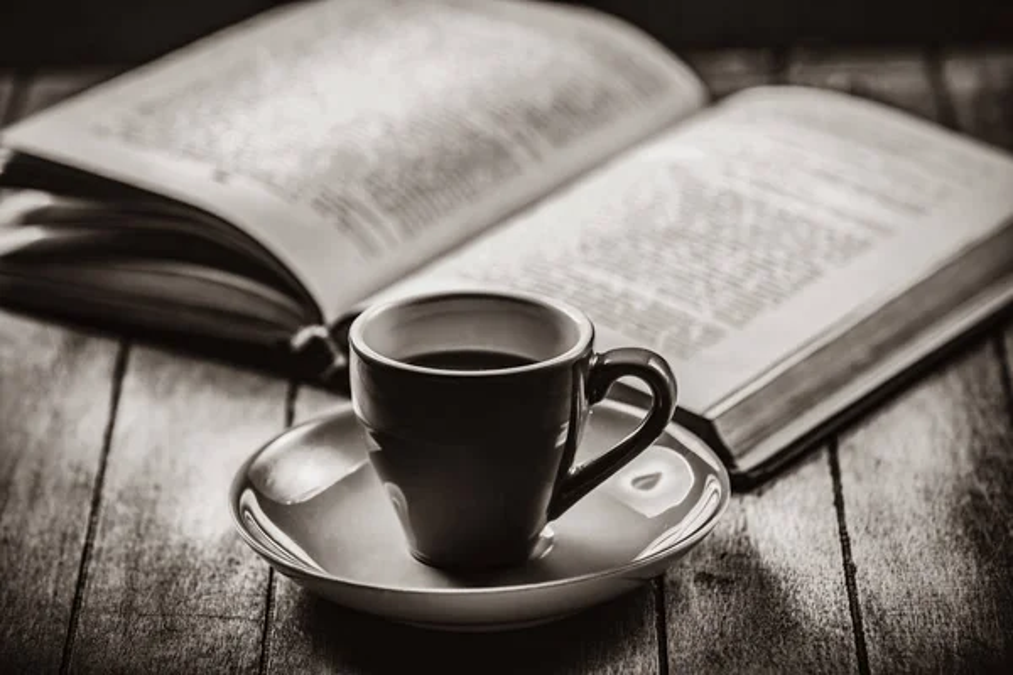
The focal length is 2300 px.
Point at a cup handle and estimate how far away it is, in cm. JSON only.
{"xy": [630, 442], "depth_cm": 57.6}
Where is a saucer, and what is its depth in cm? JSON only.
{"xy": [382, 576], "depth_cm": 57.3}
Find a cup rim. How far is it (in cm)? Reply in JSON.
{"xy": [471, 294], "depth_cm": 58.6}
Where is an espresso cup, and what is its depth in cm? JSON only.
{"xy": [490, 415], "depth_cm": 54.7}
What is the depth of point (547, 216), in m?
0.767
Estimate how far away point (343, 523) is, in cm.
59.2
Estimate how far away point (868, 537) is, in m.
0.617
